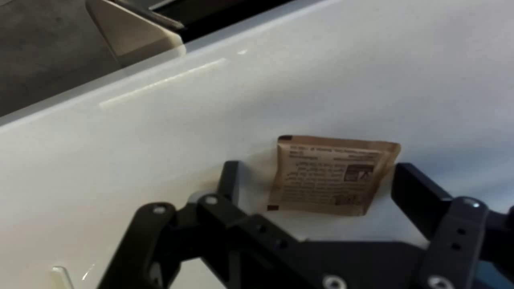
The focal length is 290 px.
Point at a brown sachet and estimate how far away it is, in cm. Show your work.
Pixel: (327, 180)
Endpoints: (276, 172), (383, 180)
Span in the image = √((383 − 276)² + (180 − 172)²) = 107 px
Physical span ≈ 5.5 cm
Depth = focal length × physical span ÷ span in the image = 290 × 5.5 ÷ 107 = 14.9 cm
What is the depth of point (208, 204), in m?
0.112
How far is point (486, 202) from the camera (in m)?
0.167
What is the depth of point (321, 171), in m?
0.150
